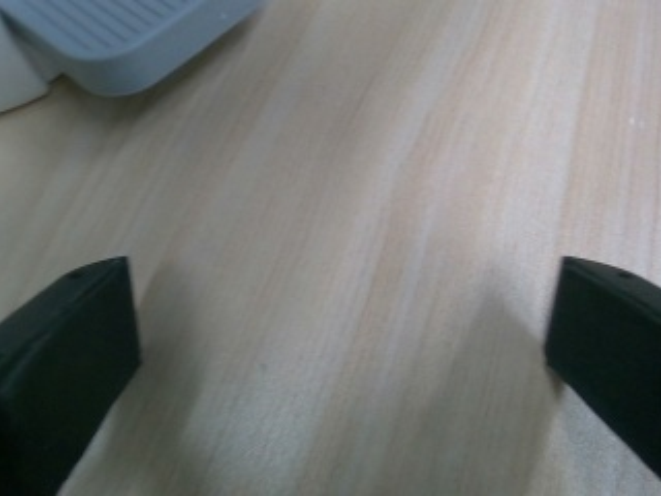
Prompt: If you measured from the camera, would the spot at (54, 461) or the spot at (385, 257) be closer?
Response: I'd say the spot at (54, 461).

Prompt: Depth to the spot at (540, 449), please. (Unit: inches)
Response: The spot at (540, 449) sits about 3.7 inches away.

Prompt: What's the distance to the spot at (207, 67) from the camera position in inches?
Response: Roughly 5.0 inches from the viewpoint.

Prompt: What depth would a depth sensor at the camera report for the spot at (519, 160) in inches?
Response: Looks like 4.8 inches.

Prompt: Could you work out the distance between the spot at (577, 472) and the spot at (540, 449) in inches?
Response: Somewhere around 0.3 inches.

